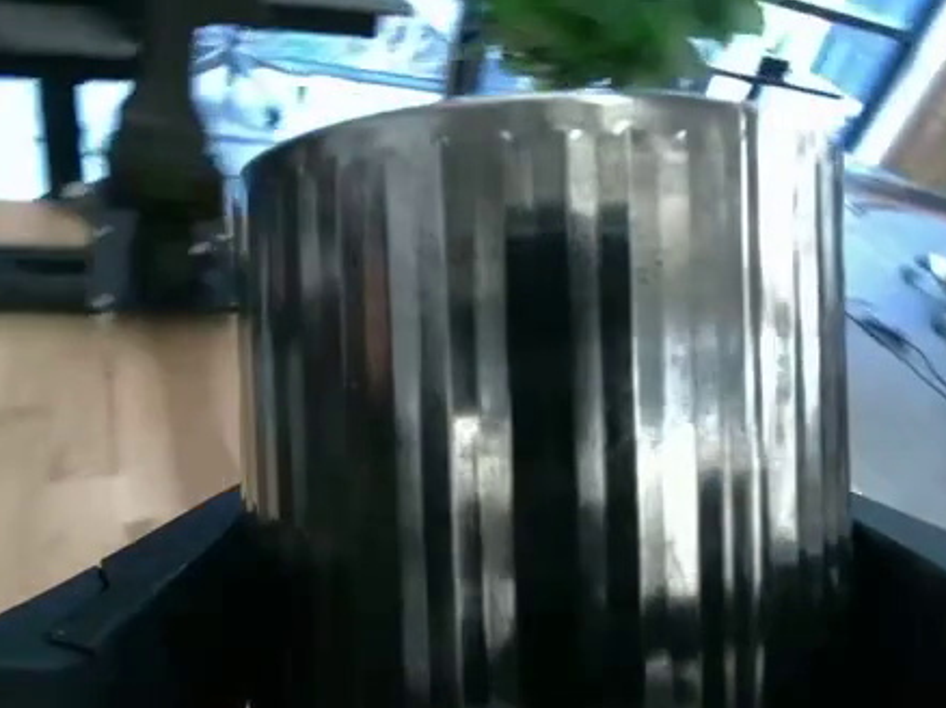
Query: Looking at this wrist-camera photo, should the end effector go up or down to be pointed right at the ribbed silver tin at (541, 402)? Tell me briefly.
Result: Up.
